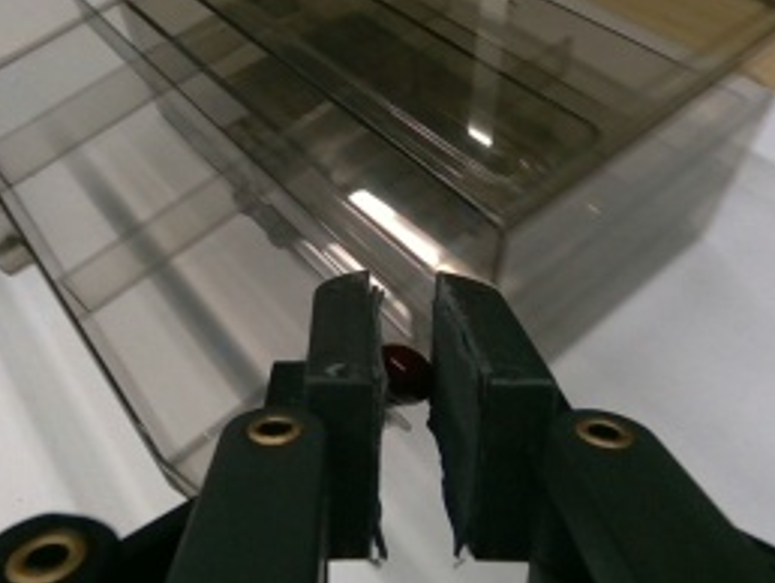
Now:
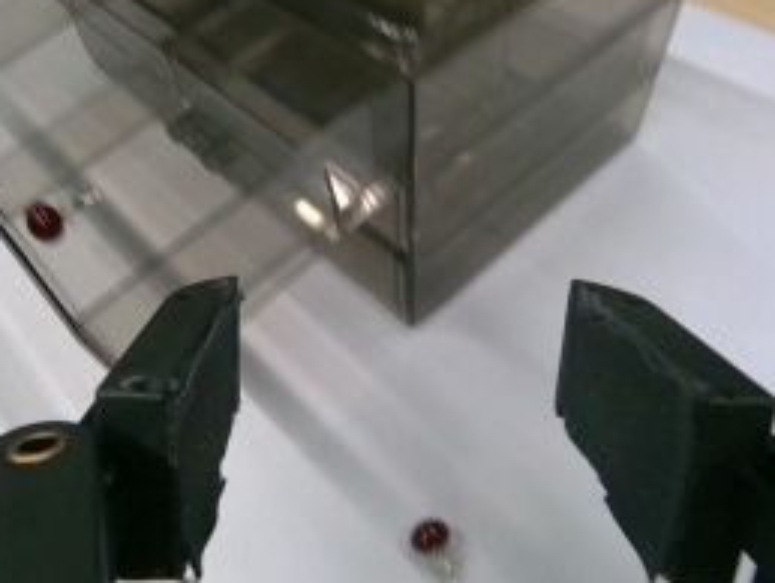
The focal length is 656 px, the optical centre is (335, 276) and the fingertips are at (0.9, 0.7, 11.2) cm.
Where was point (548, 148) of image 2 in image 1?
[618, 261]
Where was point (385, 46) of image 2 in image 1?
[478, 194]
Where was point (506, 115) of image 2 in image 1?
[582, 244]
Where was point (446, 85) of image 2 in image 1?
[532, 234]
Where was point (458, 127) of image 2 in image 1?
[537, 262]
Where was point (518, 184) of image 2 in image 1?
[585, 294]
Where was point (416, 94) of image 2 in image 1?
[505, 244]
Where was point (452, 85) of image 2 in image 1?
[537, 233]
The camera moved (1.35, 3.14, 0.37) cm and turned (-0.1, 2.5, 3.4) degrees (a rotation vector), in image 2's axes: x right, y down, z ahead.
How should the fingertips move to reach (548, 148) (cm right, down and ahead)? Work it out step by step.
Same point in image 1: (618, 261)
Lens distortion: small
With the camera's turn undone = (618, 261) rotated by (0.1, -2.5, -3.4) degrees = (583, 245)
Parallax in y = 245 - 148 = 97 px
Pixels from centre = 245 - 276 = -31 px
Depth = (focal length * move down - pixels from centre * move ahead) / parallax = (656 * 3.14 - (-31) * 0.37) / 97 = (2059.84 - (-11.47)) / 97 = 2071.31 / 97 = 21.4 cm
Right of the camera = (x - centre x) * depth / focal length = (548 - 335) * 21.4 / 656 = 6.9 cm
Down from the camera = (y - centre y) * depth / focal length = (148 - 276) * 21.4 / 656 = -4.2 cm
From the fingertips = (right, down, depth) - fingertips = (6.9, -4.2, 21.4) - (0.9, 0.7, 11.2) = (6.0, -4.9, 10.2) cm
Would closing now pinch that exact spot? no
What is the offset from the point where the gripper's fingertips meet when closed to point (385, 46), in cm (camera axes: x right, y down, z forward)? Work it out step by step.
Same point in image 1: (478, 194)
Lens distortion: small
With the camera's turn undone = (478, 194) rotated by (0.1, -2.5, -3.4) degrees = (443, 186)
Parallax in y = 186 - 46 = 140 px
Pixels from centre = 186 - 276 = -90 px
Depth = (focal length * move down - pixels from centre * move ahead) / parallax = (656 * 3.14 - (-90) * 0.37) / 140 = (2059.84 - (-33.3)) / 140 = 2093.14 / 140 = 15.0 cm
Right of the camera = (x - centre x) * depth / focal length = (385 - 335) * 15.0 / 656 = 1.1 cm
Down from the camera = (y - centre y) * depth / focal length = (46 - 276) * 15.0 / 656 = -5.3 cm
From the fingertips = (right, down, depth) - fingertips = (1.1, -5.3, 15.0) - (0.9, 0.7, 11.2) = (0.2, -6.0, 3.8) cm
Would closing now pinch that exact spot? no
